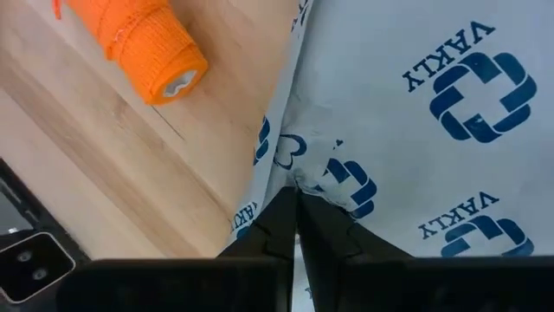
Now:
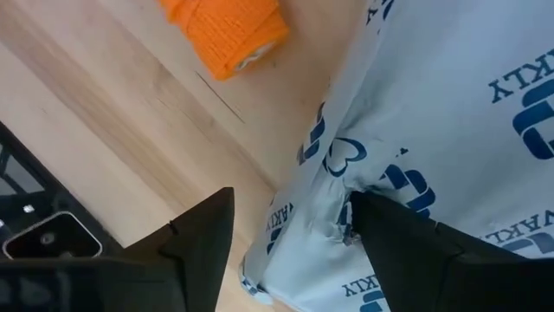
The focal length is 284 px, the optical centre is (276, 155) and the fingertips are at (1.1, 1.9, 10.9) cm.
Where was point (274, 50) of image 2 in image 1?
[202, 79]
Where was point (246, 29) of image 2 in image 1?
[161, 62]
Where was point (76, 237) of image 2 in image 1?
[52, 255]
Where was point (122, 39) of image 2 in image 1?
[90, 77]
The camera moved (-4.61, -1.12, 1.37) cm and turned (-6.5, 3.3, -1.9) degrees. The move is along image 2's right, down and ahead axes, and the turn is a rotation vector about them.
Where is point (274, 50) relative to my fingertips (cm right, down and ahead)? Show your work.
In image 1: (202, 79)
Lens distortion: small
Without the rotation = (202, 79) rotated by (6.5, -3.3, 1.9) degrees = (184, 39)
Disparity in x = 184 - 274 = -90 px
Pixels from centre = 184 - 276 = -92 px
Depth = (focal length × move right - pixels from centre × move ahead) / disparity = (284 × (-4.61) - (-92) × 1.37) / (-90) = (-1309.24 - (-126.04)) / (-90) = -1183.2 / (-90) = 13.1 cm
Right of the camera = (x - centre x) × depth / focal length = (274 - 276) × 13.1 / 284 = -0.1 cm
Down from the camera = (y - centre y) × depth / focal length = (50 - 155) × 13.1 / 284 = -4.8 cm
Offset = (right, down, depth) - fingertips = (-0.1, -4.8, 13.1) - (1.1, 1.9, 10.9) = (-1.2, -6.7, 2.2) cm
If I closed now, would that point be between the fingertips? no
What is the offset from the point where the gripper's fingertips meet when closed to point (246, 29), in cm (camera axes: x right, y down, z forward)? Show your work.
In image 1: (161, 62)
Lens distortion: small
Without the rotation = (161, 62) rotated by (6.5, -3.3, 1.9) degrees = (139, 17)
Disparity in x = 139 - 246 = -107 px
Pixels from centre = 139 - 276 = -137 px
Depth = (focal length × move right - pixels from centre × move ahead) / disparity = (284 × (-4.61) - (-137) × 1.37) / (-107) = (-1309.24 - (-187.69)) / (-107) = -1121.55 / (-107) = 10.5 cm
Right of the camera = (x - centre x) × depth / focal length = (246 - 276) × 10.5 / 284 = -1.1 cm
Down from the camera = (y - centre y) × depth / focal length = (29 - 155) × 10.5 / 284 = -4.7 cm
Offset = (right, down, depth) - fingertips = (-1.1, -4.7, 10.5) - (1.1, 1.9, 10.9) = (-2.2, -6.6, -0.4) cm
If I closed now, would that point be between the fingertips? no
